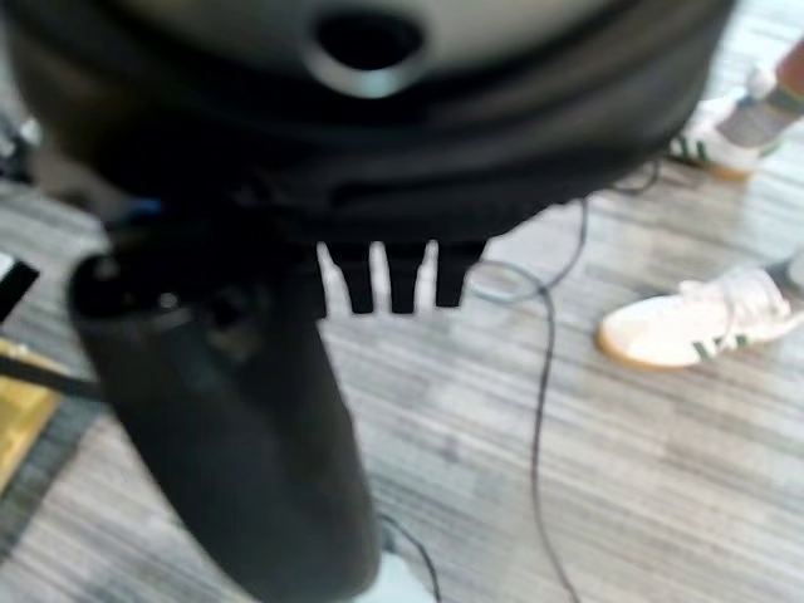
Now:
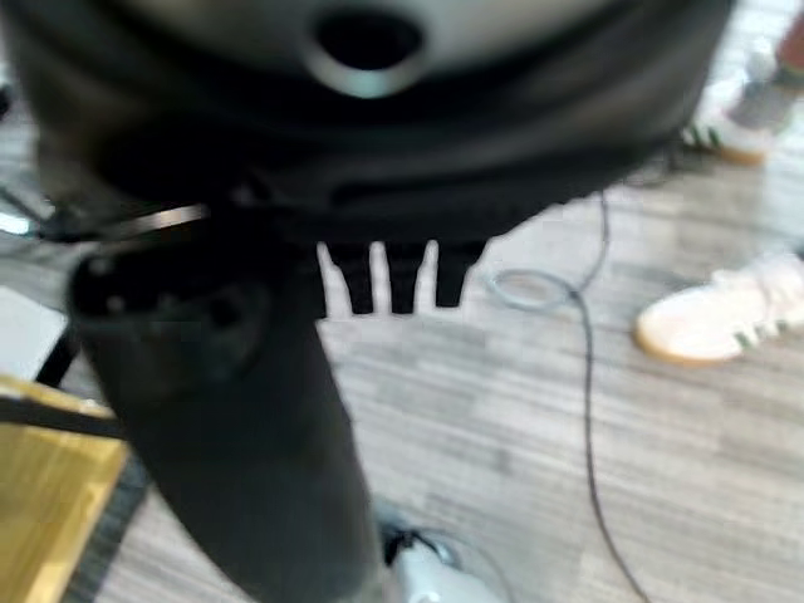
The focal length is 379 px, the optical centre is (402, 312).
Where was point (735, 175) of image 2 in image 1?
[718, 190]
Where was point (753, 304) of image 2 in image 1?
[716, 317]
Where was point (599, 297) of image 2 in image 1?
[567, 296]
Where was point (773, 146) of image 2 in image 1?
[759, 167]
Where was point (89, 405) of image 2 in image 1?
[22, 350]
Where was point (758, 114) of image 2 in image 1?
[749, 133]
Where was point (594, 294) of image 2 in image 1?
[563, 293]
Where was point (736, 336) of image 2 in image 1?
[696, 345]
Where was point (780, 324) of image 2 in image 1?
[740, 338]
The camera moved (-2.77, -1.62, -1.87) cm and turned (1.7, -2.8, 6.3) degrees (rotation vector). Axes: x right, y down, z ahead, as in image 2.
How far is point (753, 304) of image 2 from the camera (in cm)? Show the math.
In image 1: (716, 317)
Lens distortion: small
With the camera's turn undone = (716, 317) rotated by (-1.7, 2.8, -6.3) degrees = (748, 292)
Disparity in y = 292 − 304 = -12 px
Pixels from centre = 292 − 312 = -20 px
Depth = (focal length × move down − pixels from centre × move ahead) / disparity = (379 × (-1.62) − (-20) × (-1.87)) / (-12) = (-613.98 − 37.4) / (-12) = -651.38 / (-12) = 54.3 cm
